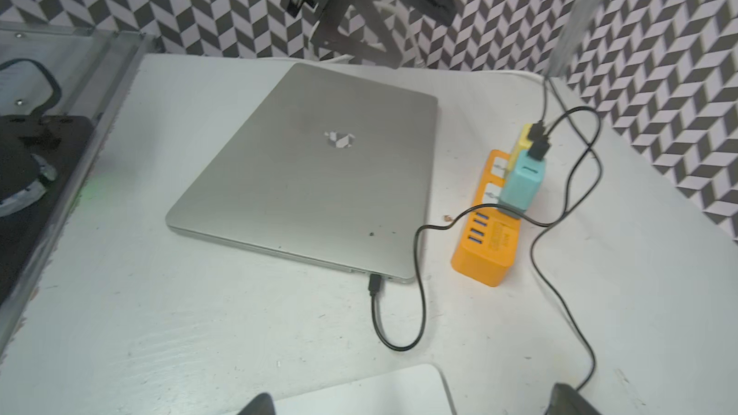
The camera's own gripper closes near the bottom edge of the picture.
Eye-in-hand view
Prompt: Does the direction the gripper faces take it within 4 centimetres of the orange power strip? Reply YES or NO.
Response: NO

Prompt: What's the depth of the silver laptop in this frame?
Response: ~31.8 centimetres

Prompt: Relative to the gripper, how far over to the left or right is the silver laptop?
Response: left by 8.3 centimetres

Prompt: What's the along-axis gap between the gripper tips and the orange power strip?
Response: ~17.2 centimetres

